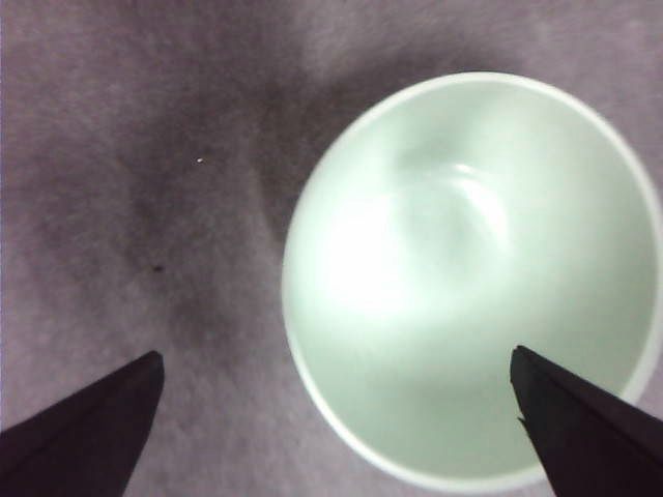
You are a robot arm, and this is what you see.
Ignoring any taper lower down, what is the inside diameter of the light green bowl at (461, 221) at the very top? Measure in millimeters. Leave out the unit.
130
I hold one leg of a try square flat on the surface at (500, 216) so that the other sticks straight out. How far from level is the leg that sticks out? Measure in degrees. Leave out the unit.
60
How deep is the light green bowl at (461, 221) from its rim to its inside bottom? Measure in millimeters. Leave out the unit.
51
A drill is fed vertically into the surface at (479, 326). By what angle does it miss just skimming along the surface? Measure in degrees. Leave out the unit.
68
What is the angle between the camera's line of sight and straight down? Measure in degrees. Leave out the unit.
9
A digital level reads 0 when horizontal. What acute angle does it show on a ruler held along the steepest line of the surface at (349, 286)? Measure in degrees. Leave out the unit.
28
